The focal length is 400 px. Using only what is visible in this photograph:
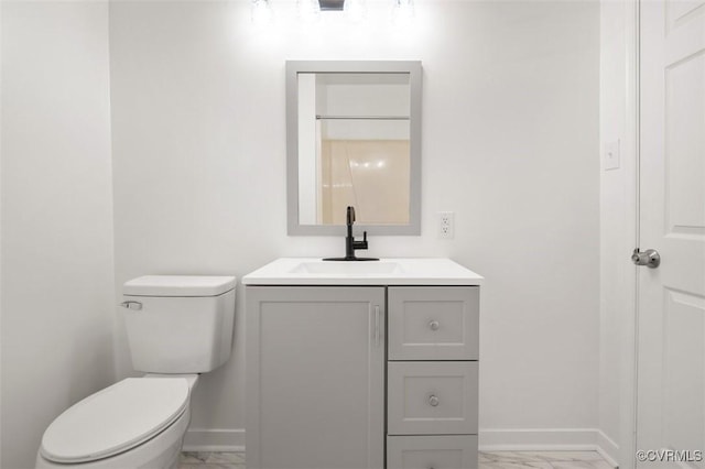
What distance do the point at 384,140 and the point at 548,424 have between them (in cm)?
151

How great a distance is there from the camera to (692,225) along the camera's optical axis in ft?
4.20

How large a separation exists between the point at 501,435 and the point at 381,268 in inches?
38.2

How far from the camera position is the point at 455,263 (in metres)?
1.69

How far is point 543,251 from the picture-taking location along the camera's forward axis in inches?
72.1

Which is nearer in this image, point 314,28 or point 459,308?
point 459,308

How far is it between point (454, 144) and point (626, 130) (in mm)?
669

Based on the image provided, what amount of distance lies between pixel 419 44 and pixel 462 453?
5.41 ft

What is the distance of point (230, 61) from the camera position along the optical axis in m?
1.80

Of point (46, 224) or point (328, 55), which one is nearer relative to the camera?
point (46, 224)

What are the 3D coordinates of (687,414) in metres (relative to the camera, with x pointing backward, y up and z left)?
(-1.30, -0.59, -1.09)

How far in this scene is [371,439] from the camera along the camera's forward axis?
132 centimetres

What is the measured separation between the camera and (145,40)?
1.80 metres

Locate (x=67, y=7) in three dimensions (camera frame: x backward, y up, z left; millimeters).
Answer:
(-1584, 903, 1130)

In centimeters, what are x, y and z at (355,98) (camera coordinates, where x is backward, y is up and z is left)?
(-179, 61, -1)

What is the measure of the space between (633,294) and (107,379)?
2299 mm

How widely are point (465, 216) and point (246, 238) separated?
101cm

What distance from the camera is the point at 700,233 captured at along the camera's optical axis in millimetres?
1257

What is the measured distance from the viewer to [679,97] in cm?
133

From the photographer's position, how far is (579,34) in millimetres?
1793

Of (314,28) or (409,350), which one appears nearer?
(409,350)
